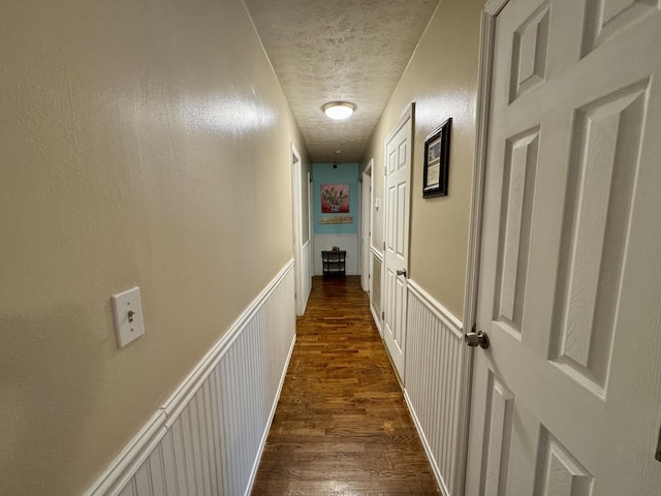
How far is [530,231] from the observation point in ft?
2.42

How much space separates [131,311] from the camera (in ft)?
1.91

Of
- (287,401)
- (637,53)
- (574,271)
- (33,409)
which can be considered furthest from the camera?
(287,401)

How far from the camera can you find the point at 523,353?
0.77 meters

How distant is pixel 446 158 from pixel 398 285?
1.20 metres

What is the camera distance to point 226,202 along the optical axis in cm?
108

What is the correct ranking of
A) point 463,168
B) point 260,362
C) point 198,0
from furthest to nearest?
point 260,362 → point 463,168 → point 198,0

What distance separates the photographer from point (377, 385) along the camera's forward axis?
2.12 metres

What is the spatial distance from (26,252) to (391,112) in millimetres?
2534

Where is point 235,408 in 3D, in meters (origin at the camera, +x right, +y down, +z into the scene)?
(-0.42, 0.71, 1.17)

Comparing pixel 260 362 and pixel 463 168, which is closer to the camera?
pixel 463 168

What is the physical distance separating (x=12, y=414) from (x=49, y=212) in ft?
0.96

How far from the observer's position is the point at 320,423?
1.75m

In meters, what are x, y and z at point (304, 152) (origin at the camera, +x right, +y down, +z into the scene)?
(-0.39, -1.40, 3.92)

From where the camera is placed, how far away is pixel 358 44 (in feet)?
5.44

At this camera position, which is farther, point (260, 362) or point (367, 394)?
point (367, 394)

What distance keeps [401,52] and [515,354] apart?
185 centimetres

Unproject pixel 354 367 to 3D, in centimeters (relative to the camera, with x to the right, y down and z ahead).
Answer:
(22, 106, 238)

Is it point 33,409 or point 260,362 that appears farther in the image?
point 260,362

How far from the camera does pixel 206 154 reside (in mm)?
903

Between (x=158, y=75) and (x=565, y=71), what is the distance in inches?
38.4

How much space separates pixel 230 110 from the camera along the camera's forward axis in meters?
1.11

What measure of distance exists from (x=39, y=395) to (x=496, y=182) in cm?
119
